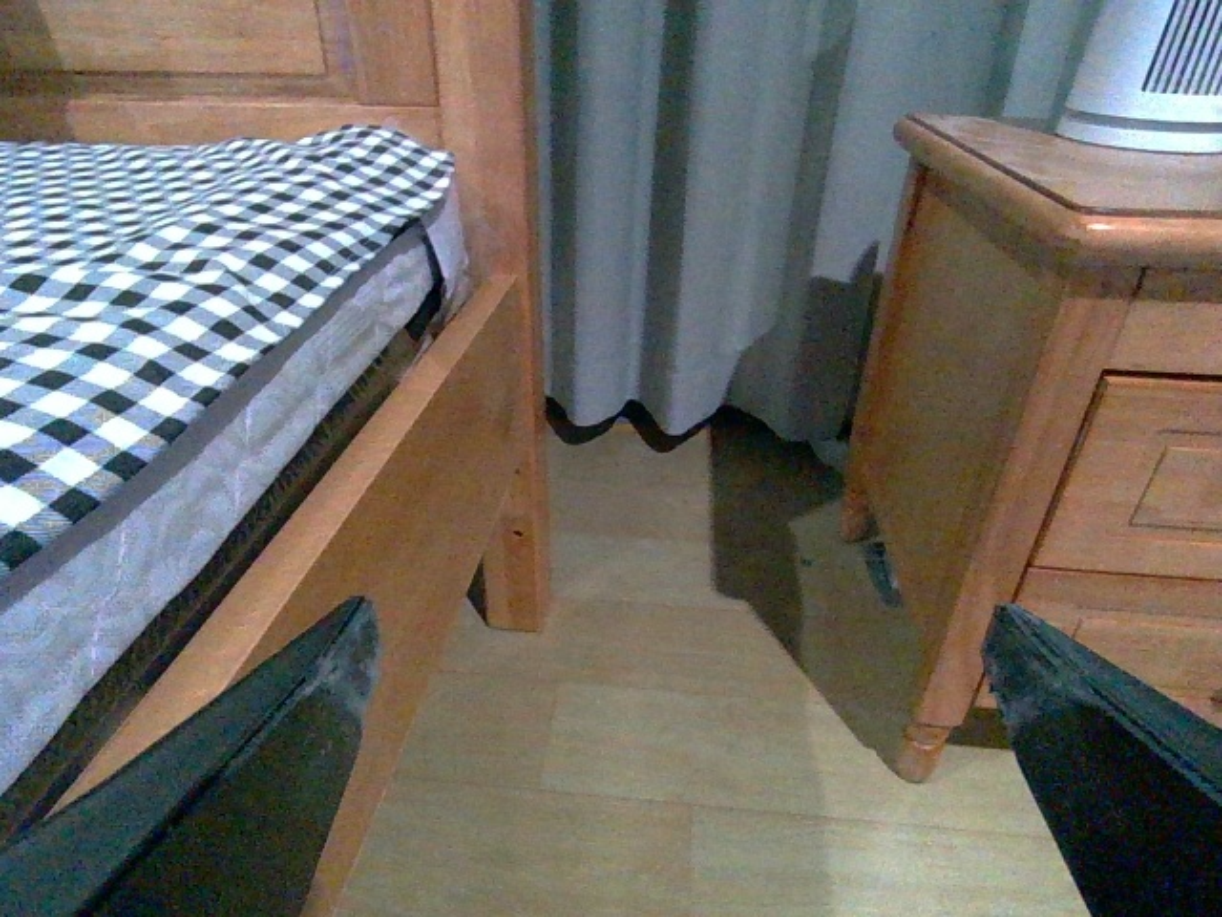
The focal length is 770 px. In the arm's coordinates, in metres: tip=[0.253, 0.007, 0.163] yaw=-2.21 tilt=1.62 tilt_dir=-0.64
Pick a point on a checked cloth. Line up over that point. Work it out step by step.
Checked cloth: at (159, 266)
Where the gripper would land: below the image
Offset right in the image ≈ -0.190 m
Offset up in the image ≈ 0.227 m
Image right, in the arm's axes = (cos(yaw), sin(yaw)) = (cos(-2.21), sin(-2.21)) = (-0.597, -0.803)
Image up, in the arm's axes = (-sin(yaw), cos(yaw)) = (0.803, -0.597)
Move = offset right · image right + offset up · image up = -0.190 · (-0.597, -0.803) + 0.227 · (0.803, -0.597) = (0.296, 0.017) m
New position = tip + move = (0.253, 0.007) + (0.296, 0.017) = (0.549, 0.024) m
Distance to move = √(0.296² + 0.017²) = 0.296 m
Lined up already (within 0.02 m)? 0.296 ≥ 0.02, so no
